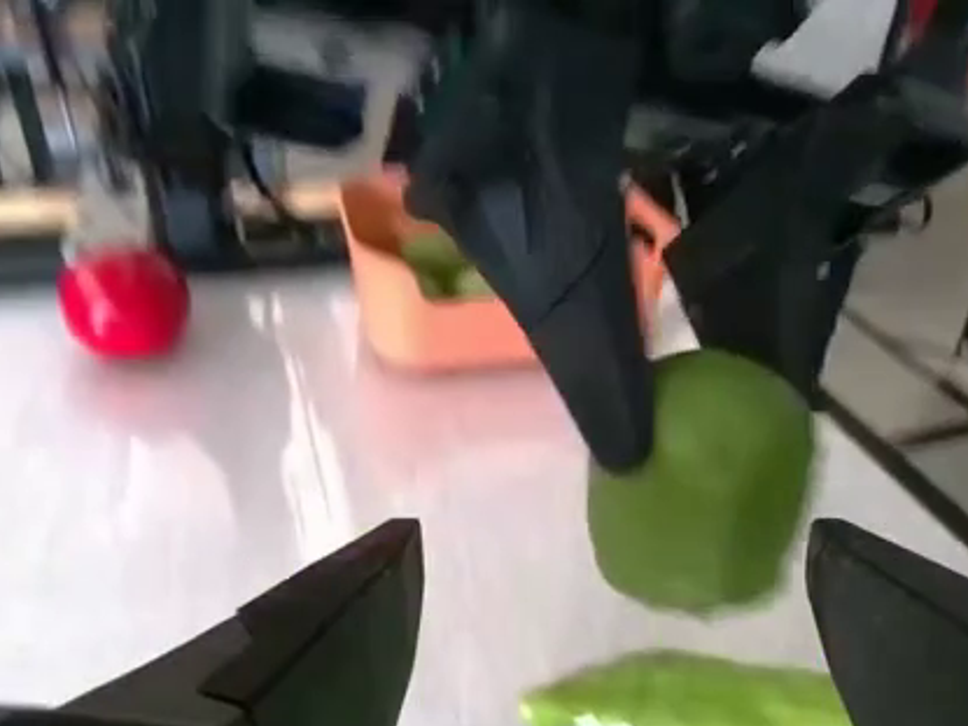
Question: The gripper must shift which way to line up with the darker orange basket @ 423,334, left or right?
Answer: left

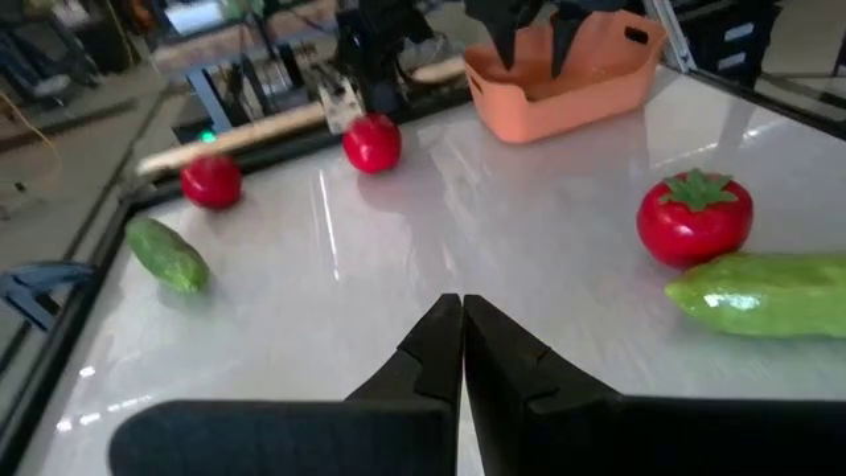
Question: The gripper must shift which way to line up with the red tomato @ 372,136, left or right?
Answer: left

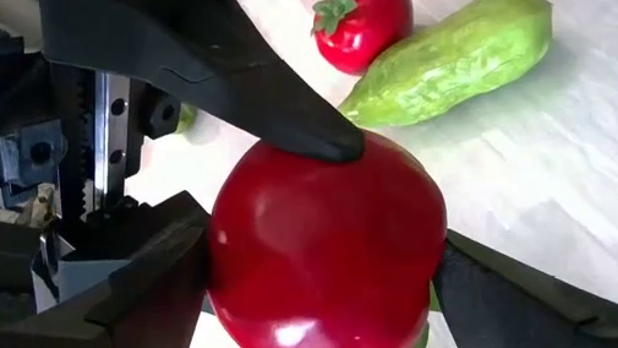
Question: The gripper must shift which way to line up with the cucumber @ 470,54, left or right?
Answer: right

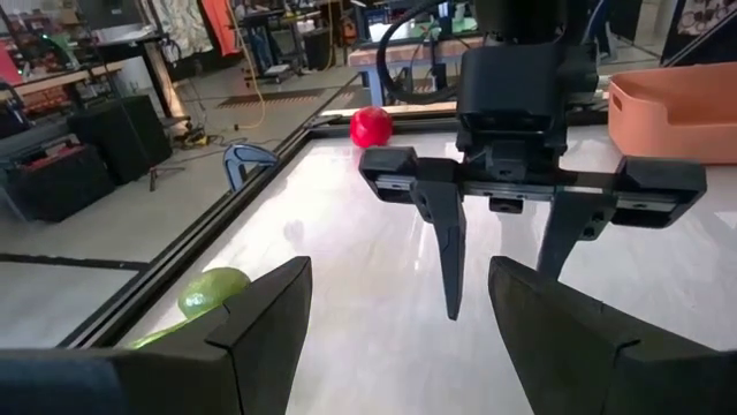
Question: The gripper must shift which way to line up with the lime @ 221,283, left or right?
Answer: left

